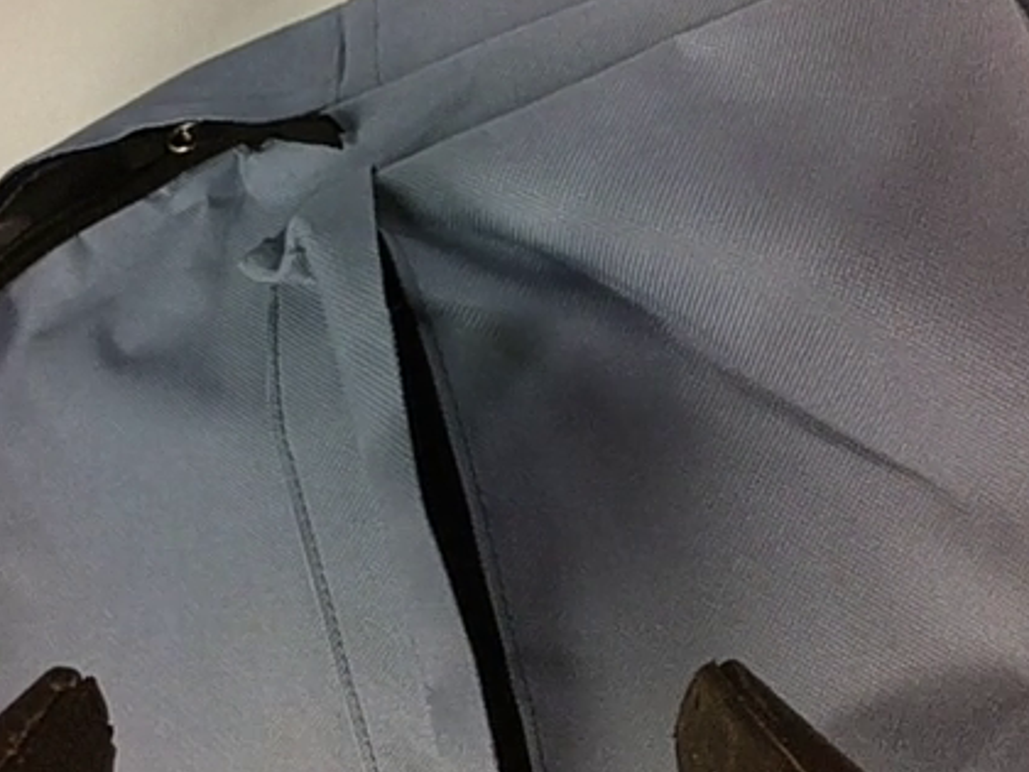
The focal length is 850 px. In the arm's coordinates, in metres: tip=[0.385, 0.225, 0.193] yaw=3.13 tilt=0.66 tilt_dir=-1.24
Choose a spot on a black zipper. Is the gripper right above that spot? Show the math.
Black zipper: pixel (72, 189)
Where the gripper would land: (507, 590)
Error right in the image ≈ -0.128 m
Error up in the image ≈ 0.103 m
Image right, in the arm's axes = (cos(yaw), sin(yaw)) = (cos(3.13), sin(3.13)) = (-1.000, 0.012)
Image up, in the arm's axes = (-sin(yaw), cos(yaw)) = (-0.012, -1.000)
Move = error right * image right + error up * image up = -0.128 * (-1.000, 0.012) + 0.103 * (-0.012, -1.000) = (0.127, -0.105) m
Target = tip + move = (0.385, 0.225) + (0.127, -0.105) = (0.512, 0.120) m
Length of the move = sqrt(0.127^2 + (-0.105)^2) = 0.165 m
Lined up (within 0.02 m)? 0.165 >= 0.02, so no
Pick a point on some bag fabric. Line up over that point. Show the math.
Bag fabric: pixel (726, 297)
Where the gripper would land: (507, 590)
Error right in the image ≈ 0.045 m
Error up in the image ≈ 0.059 m
Image right, in the arm's axes = (cos(yaw), sin(yaw)) = (cos(3.13), sin(3.13)) = (-1.000, 0.012)
Image up, in the arm's axes = (-sin(yaw), cos(yaw)) = (-0.012, -1.000)
Move = error right * image right + error up * image up = 0.045 * (-1.000, 0.012) + 0.059 * (-0.012, -1.000) = (-0.046, -0.058) m
Target = tip + move = (0.385, 0.225) + (-0.046, -0.058) = (0.339, 0.167) m
Length of the move = sqrt((-0.046)^2 + (-0.058)^2) = 0.074 m
Lined up before moving (within 0.02 m)? 0.074 >= 0.02, so no
